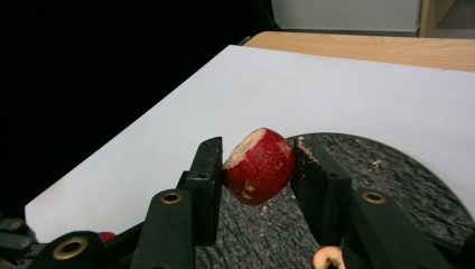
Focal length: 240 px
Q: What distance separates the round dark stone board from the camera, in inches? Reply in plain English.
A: About 8.5 in.
